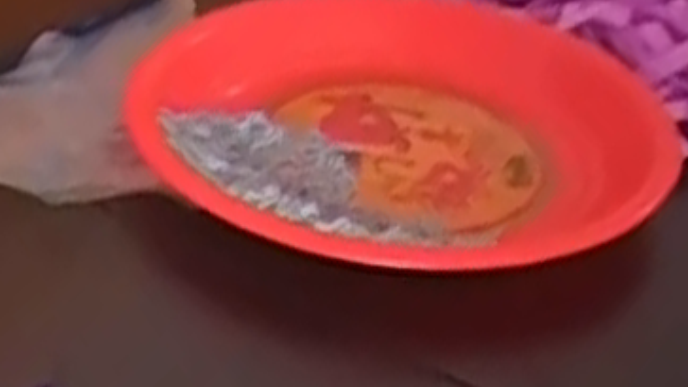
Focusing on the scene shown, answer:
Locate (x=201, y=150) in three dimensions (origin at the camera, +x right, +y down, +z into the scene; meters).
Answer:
(-0.058, -0.018, 0.582)

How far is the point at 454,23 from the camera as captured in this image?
27.99 inches

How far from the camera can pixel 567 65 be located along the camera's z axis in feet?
2.189

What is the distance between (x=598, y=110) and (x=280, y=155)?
14.3 cm

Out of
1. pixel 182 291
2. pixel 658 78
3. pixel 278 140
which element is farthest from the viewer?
pixel 658 78

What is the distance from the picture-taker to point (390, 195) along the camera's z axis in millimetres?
598

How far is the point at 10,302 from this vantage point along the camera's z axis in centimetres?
50.8

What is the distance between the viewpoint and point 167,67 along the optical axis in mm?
603

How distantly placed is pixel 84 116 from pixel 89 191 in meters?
0.049

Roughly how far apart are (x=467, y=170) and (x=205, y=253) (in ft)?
0.431

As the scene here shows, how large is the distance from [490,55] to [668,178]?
13.2 centimetres

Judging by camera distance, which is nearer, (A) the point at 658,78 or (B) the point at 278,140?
(B) the point at 278,140

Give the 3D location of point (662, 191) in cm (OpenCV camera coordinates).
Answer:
(12.6, 0.0, 57.7)

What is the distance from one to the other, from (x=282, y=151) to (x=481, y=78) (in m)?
0.123

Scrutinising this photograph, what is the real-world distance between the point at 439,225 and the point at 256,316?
8.9cm

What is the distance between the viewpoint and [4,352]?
0.485 meters

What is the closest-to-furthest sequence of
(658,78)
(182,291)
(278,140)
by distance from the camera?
(182,291) < (278,140) < (658,78)

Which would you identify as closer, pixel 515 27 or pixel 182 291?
pixel 182 291

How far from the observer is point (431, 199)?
592 millimetres

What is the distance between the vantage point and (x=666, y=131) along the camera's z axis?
0.609 metres

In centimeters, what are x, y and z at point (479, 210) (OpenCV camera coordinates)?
(5.4, 0.7, 58.3)

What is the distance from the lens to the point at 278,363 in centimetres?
52.2
